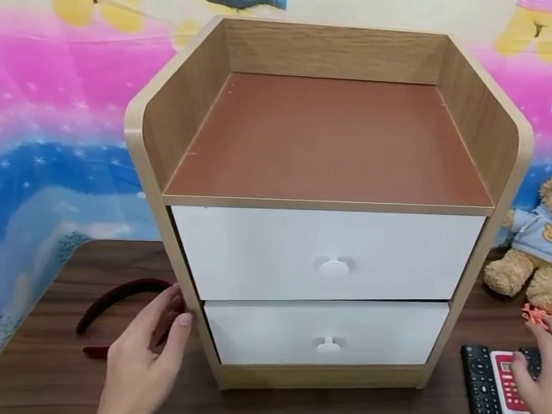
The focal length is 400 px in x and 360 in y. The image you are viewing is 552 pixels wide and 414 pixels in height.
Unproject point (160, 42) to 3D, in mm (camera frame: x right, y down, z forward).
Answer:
(-159, -261, 633)

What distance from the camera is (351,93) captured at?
1.751 ft

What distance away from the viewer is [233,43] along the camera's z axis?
0.540 m

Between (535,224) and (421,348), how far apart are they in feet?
1.368

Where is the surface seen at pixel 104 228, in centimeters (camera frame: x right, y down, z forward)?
(-31.0, 4.5, 84.0)

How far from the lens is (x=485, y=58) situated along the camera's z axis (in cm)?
58.5

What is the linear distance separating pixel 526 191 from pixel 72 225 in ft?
2.981

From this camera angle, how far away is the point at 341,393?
0.603m

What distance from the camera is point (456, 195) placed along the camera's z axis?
0.341 metres

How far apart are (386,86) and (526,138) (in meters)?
0.300

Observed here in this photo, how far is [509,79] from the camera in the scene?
59.5cm

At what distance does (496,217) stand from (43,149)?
736mm

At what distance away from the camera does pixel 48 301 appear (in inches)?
29.86

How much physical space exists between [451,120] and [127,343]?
43.3 cm

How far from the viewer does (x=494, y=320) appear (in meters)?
0.674

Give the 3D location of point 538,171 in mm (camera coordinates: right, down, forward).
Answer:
(505, -79, 702)

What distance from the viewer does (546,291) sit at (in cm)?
64.1
